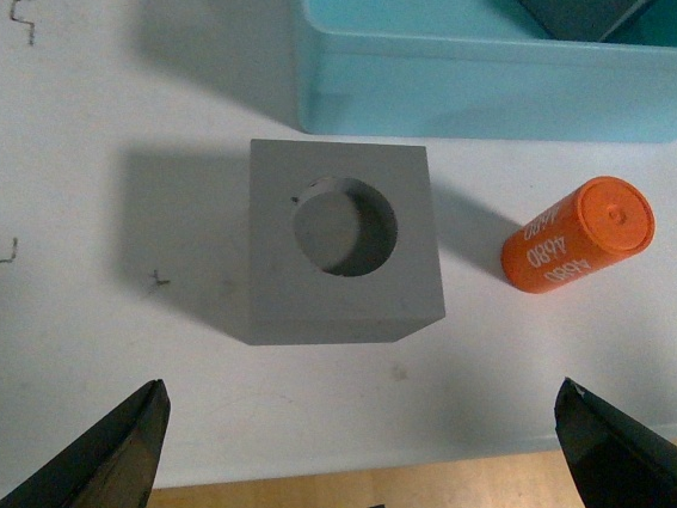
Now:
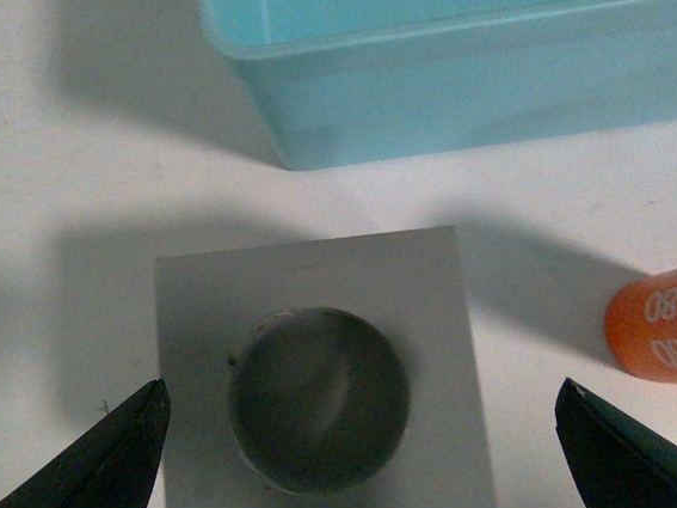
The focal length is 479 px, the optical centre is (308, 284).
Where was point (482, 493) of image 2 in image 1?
[435, 285]
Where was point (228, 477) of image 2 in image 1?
[291, 262]
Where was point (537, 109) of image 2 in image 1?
[469, 110]
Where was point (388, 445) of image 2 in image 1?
[384, 257]
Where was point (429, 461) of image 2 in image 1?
[407, 265]
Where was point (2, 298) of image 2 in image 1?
[77, 190]
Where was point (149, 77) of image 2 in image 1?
[207, 55]
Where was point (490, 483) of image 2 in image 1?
[439, 280]
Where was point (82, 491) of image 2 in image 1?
on the gripper
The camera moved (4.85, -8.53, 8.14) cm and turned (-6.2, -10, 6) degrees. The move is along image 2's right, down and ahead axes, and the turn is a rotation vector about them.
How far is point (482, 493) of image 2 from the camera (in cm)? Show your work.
Same point in image 1: (435, 285)
Lens distortion: small
Corrected for the turn = (435, 285) rotated by (6.2, 10, -6) degrees = (528, 212)
Disparity in y = 212 − 493 = -281 px
Pixels from centre = 212 − 284 = -72 px
Depth = (focal length × move down − pixels from centre × move ahead) ÷ disparity = (479 × (-8.53) − (-72) × 8.14) ÷ (-281) = (-4085.87 − (-586.08)) ÷ (-281) = -3499.79 ÷ (-281) = 12.5 cm
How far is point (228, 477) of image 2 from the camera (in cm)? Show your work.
Same point in image 1: (291, 262)
Lens distortion: small
Corrected for the turn = (291, 262) rotated by (6.2, 10, -6) degrees = (370, 207)
Disparity in y = 207 − 477 = -270 px
Pixels from centre = 207 − 284 = -77 px
Depth = (focal length × move down − pixels from centre × move ahead) ÷ disparity = (479 × (-8.53) − (-77) × 8.14) ÷ (-270) = (-4085.87 − (-626.78)) ÷ (-270) = -3459.09 ÷ (-270) = 12.8 cm
